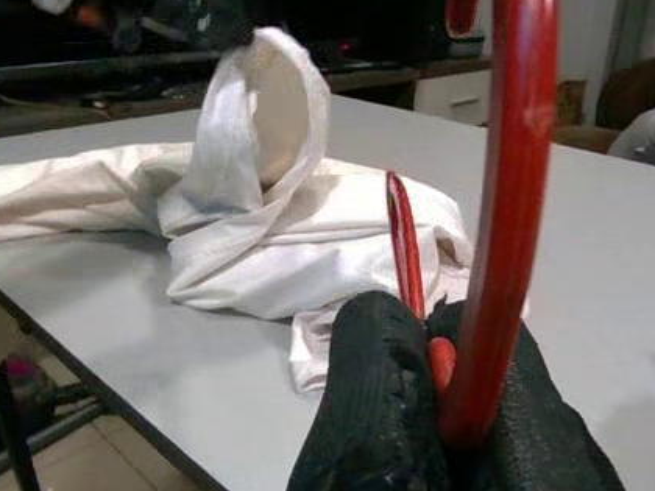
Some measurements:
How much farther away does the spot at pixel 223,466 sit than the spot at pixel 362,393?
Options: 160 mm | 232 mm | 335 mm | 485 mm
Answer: 232 mm
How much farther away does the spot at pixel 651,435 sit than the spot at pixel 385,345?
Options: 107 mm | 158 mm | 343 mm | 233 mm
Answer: 233 mm
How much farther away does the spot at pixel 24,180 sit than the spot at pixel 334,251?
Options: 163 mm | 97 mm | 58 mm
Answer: 163 mm
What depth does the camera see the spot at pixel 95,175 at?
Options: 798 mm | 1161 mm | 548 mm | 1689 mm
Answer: 548 mm
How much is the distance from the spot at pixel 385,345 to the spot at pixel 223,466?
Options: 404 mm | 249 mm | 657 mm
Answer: 249 mm
